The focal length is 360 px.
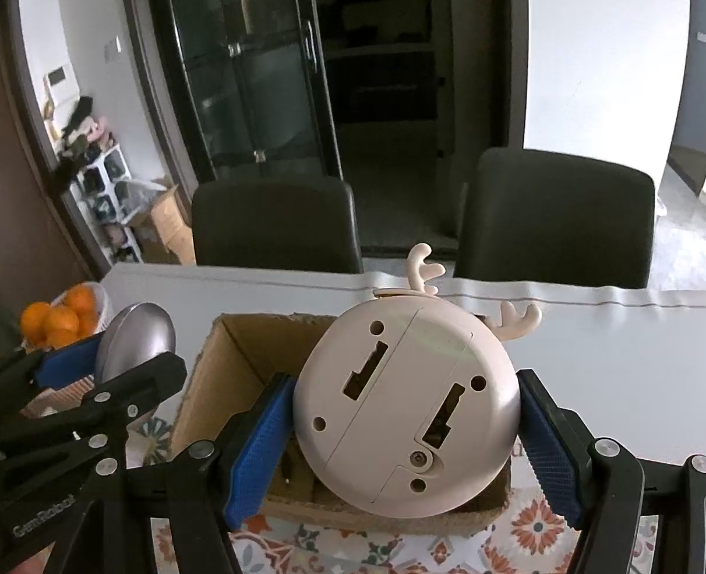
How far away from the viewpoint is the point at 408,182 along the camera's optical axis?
7.244ft

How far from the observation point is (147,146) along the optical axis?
1473 millimetres

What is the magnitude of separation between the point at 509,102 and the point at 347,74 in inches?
83.32

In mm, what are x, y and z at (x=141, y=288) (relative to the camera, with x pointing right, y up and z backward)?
(-430, -5, -635)

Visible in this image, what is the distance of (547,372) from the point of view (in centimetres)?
36.8

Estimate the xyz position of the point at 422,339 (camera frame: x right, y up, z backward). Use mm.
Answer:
(19, -15, -98)

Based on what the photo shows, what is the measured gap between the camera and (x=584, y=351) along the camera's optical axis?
0.374m

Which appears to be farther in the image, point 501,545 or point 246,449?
point 501,545

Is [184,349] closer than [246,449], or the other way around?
[246,449]

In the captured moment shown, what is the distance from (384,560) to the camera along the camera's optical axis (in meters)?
0.260

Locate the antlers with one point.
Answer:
[426, 268]

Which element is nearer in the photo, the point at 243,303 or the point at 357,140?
the point at 243,303

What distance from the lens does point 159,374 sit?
5.23 inches

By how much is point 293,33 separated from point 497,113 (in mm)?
847

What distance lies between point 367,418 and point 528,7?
120.1cm

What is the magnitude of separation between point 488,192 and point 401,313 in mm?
576

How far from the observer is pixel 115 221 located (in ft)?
5.068

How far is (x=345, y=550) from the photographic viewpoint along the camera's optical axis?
272 mm
